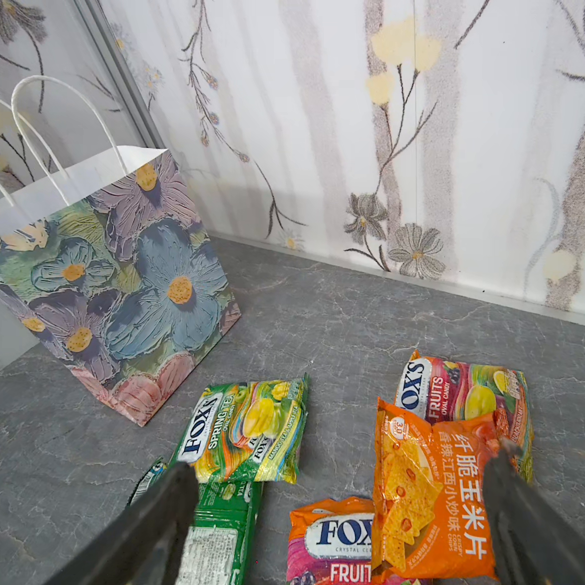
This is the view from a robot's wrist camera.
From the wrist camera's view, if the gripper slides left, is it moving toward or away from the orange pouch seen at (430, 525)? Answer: away from
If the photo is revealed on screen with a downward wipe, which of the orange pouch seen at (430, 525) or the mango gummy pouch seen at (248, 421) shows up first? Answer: the mango gummy pouch
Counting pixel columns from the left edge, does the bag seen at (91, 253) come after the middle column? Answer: no
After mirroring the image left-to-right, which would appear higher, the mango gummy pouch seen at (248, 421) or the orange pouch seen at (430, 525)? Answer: the mango gummy pouch
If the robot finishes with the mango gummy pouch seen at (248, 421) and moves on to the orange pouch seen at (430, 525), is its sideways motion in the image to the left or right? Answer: right
